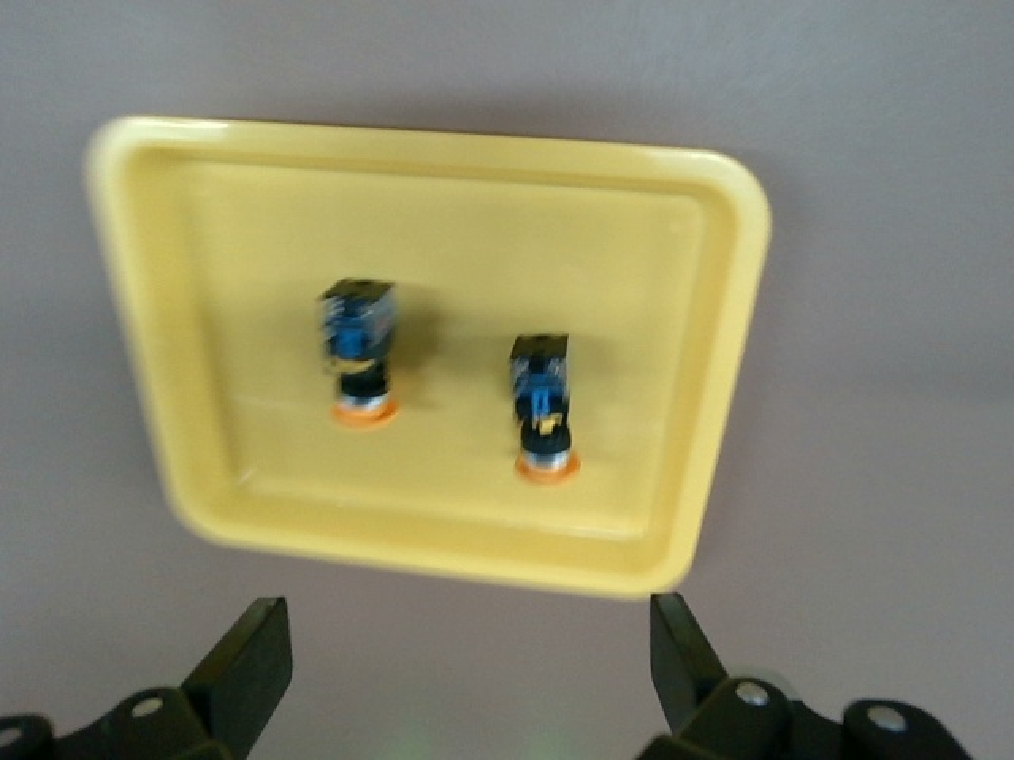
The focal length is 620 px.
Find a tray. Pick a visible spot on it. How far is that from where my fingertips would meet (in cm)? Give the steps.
Where the fingertips would meet: at (470, 605), depth ~ 16.4 cm
Tray: at (628, 249), depth ~ 31.5 cm
Ahead = object depth - fingertip depth = 31.5 - 16.4 = 15.1 cm
Right of the fingertips ~ 7.1 cm
Down from the fingertips ~ -12.8 cm
Straight-line distance = sqrt(ahead**2 + right**2 + down**2) = sqrt(15.1**2 + 7.1**2 + (-12.8)**2) = 21.0 cm
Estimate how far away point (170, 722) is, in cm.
9.9
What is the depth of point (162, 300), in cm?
34.4
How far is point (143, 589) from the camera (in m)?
0.48
